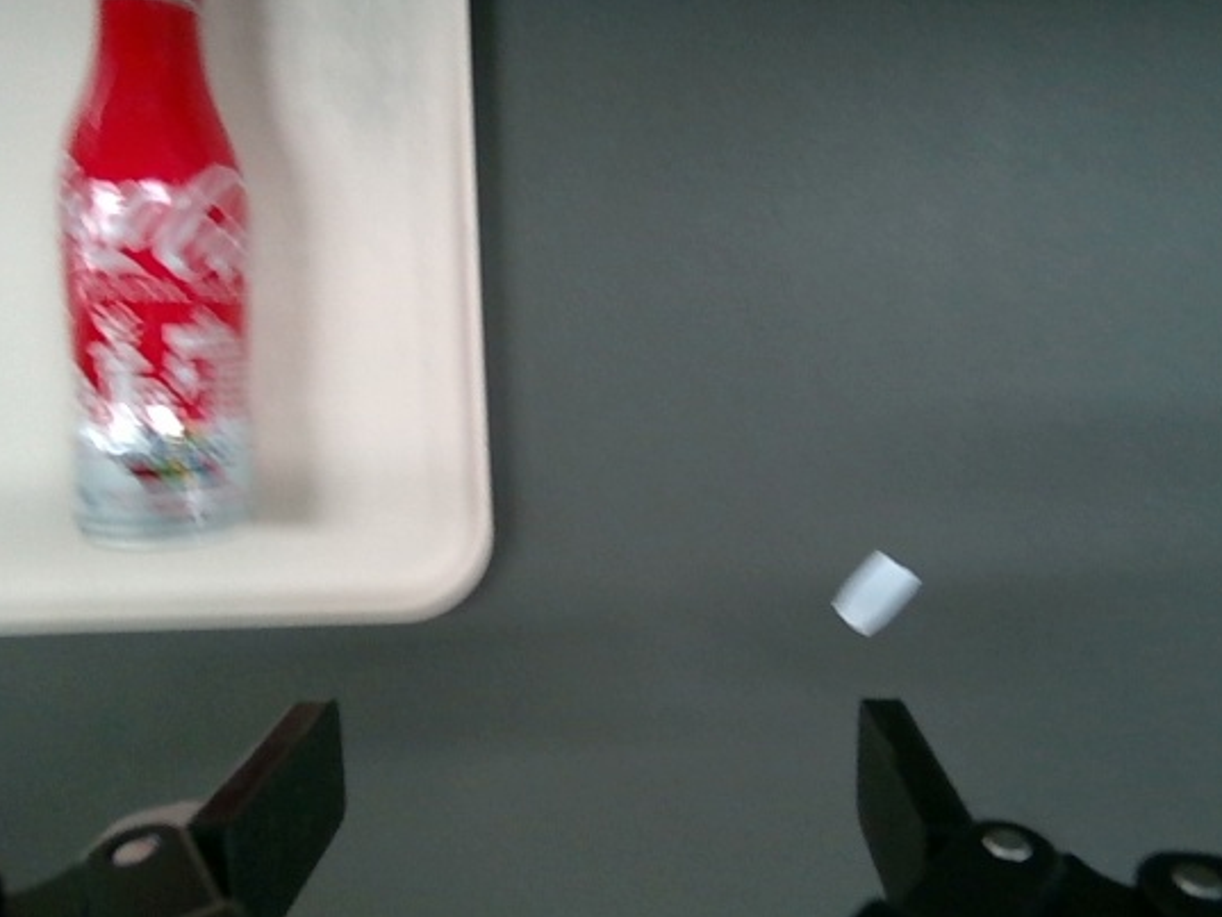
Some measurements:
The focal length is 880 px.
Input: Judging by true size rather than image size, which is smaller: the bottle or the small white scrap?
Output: The small white scrap.
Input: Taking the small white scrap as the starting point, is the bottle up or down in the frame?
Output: Up.
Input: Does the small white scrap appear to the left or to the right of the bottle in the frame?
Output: Right.
